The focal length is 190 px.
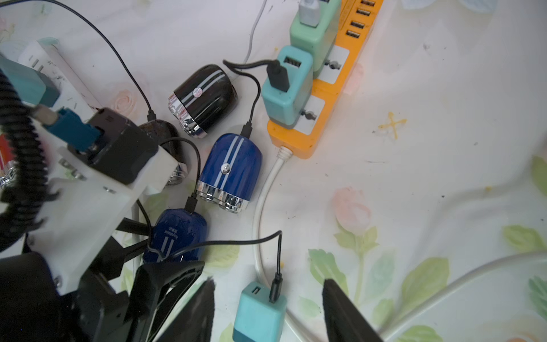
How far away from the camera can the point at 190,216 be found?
199 millimetres

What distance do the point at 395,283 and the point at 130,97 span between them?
36.3cm

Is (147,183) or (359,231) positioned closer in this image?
(147,183)

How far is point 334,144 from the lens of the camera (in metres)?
0.199

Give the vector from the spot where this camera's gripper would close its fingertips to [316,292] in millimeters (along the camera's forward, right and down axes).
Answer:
(92, 47, 53)

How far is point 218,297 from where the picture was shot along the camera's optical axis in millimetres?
204

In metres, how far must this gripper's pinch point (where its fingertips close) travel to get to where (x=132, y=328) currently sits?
0.103

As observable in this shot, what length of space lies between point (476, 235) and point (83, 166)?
30.1 centimetres

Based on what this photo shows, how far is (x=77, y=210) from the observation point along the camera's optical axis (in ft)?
0.369

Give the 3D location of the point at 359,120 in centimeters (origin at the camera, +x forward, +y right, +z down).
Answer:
(19.7, 9.4, -5.6)

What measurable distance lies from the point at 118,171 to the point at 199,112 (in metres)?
0.106

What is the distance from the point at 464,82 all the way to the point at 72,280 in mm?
339

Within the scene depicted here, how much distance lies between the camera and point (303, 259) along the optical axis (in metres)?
0.193

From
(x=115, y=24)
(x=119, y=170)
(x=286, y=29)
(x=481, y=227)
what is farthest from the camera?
(x=115, y=24)

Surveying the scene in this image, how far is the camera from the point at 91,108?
0.755 ft

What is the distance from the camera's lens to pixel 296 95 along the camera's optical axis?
5.50 inches

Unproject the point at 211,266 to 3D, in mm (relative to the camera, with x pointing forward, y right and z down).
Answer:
(208, -62, 89)

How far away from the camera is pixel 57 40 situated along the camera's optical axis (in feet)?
0.941

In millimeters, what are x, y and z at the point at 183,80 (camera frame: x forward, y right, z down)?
(241, -107, -115)

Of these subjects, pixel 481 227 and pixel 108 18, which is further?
pixel 108 18

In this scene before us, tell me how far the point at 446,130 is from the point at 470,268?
118 millimetres

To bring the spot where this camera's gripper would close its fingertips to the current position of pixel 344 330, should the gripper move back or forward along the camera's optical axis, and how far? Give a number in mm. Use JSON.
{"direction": "back", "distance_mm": 27}

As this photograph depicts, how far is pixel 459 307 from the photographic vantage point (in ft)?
0.544

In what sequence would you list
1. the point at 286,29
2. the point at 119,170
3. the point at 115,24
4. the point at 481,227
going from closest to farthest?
1. the point at 119,170
2. the point at 481,227
3. the point at 286,29
4. the point at 115,24

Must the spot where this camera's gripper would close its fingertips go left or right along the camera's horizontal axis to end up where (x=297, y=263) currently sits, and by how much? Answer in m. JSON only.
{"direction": "right", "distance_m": 0.029}

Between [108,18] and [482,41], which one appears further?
[108,18]

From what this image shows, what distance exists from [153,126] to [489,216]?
1.103 feet
